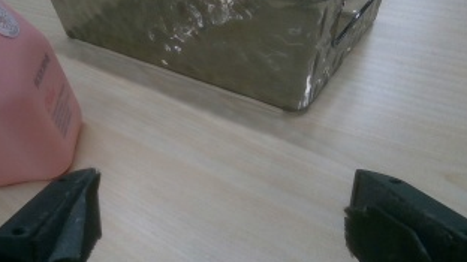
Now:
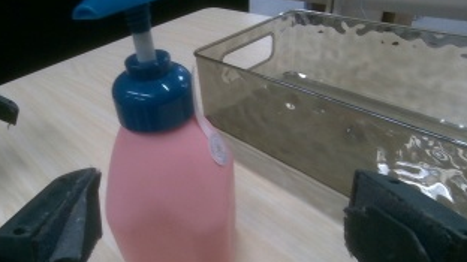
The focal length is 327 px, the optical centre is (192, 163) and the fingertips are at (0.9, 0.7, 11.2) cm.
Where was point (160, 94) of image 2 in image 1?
out of view
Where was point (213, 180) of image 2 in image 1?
out of view
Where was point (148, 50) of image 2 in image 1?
out of view
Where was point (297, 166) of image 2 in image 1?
[150, 61]
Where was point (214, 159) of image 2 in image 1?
out of view
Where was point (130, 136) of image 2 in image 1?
out of view
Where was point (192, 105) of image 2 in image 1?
out of view
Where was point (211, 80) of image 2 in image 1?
out of view
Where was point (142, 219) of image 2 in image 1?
out of view
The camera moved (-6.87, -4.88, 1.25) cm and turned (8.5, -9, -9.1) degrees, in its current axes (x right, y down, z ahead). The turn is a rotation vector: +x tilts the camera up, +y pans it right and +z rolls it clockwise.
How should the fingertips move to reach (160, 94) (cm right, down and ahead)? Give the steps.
Same point in image 1: out of view, so can't triangulate
Estimated depth ≈ 13.7 cm
Right of the camera = (x - centre x) * depth / focal length = (160 - 192) * 13.7 / 327 = -1.3 cm
Down from the camera = (y - centre y) * depth / focal length = (94 - 163) * 13.7 / 327 = -2.9 cm
From the fingertips = (right, down, depth) - fingertips = (-1.3, -2.9, 13.7) - (0.9, 0.7, 11.2) = (-2.2, -3.6, 2.5) cm
Would closing now pinch that exact spot? no
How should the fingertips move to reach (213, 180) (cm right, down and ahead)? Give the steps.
Same point in image 1: out of view, so can't triangulate
Estimated depth ≈ 15.8 cm
Right of the camera = (x - centre x) * depth / focal length = (213 - 192) * 15.8 / 327 = 1.0 cm
Down from the camera = (y - centre y) * depth / focal length = (180 - 163) * 15.8 / 327 = 0.8 cm
From the fingertips = (right, down, depth) - fingertips = (1.0, 0.8, 15.8) - (0.9, 0.7, 11.2) = (0.1, 0.1, 4.6) cm
Would closing now pinch that exact spot? no
